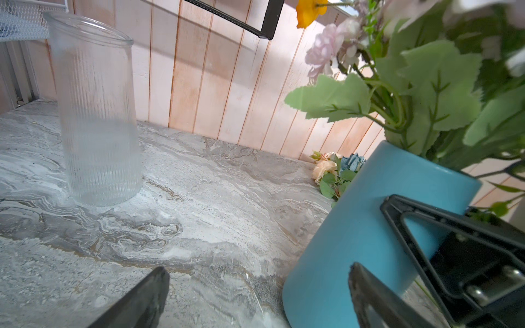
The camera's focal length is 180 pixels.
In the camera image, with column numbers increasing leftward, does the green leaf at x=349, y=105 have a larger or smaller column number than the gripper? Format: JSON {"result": "smaller"}
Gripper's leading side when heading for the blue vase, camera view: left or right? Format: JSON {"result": "right"}
